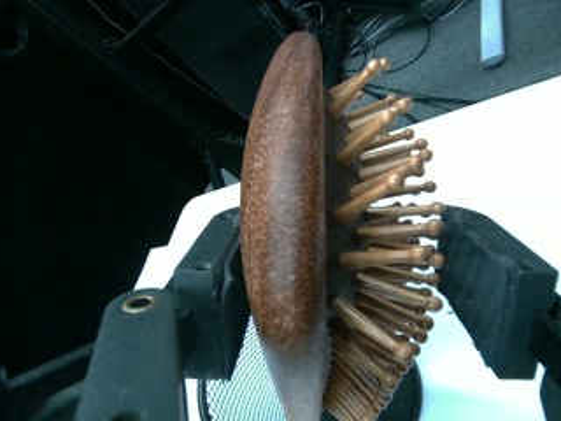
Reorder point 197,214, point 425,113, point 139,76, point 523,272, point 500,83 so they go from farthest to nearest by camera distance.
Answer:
1. point 139,76
2. point 425,113
3. point 500,83
4. point 197,214
5. point 523,272

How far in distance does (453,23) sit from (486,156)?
132.7cm

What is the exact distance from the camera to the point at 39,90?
1283 millimetres

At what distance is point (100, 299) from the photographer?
134.4 centimetres

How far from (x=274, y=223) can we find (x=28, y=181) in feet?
4.556

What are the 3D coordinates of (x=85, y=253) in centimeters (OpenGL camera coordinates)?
(-64.5, -14.3, -132.4)

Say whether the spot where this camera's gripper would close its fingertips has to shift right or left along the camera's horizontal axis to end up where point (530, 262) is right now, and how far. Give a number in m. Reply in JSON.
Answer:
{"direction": "right", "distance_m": 0.029}

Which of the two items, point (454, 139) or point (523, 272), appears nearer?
point (523, 272)

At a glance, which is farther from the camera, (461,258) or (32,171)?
(32,171)

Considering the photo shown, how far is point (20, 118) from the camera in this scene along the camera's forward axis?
1232mm

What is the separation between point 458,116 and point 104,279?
132.4 cm

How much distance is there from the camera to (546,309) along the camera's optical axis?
0.067 meters

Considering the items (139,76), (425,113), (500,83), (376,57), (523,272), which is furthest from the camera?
(376,57)

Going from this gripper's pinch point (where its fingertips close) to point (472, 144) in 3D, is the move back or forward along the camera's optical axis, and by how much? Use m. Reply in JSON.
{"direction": "forward", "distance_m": 0.193}

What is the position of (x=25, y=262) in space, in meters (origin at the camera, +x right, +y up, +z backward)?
(-0.746, -0.152, -1.186)

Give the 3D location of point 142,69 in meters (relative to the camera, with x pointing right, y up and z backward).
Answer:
(-0.478, 0.495, -1.377)

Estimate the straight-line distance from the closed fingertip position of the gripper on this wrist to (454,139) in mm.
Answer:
257

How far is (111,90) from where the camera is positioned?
1.447 metres

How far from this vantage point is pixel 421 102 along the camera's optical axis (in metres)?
1.246

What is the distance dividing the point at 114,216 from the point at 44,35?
60.9cm

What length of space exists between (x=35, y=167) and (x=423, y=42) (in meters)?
1.405

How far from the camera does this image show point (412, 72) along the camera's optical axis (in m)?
1.361

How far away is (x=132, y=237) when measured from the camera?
1467 mm

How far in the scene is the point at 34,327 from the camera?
1.175 metres

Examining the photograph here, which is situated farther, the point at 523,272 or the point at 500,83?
the point at 500,83

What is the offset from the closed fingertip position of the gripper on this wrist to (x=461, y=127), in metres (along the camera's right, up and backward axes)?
(0.141, 0.080, -0.211)

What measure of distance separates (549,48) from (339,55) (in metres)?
0.834
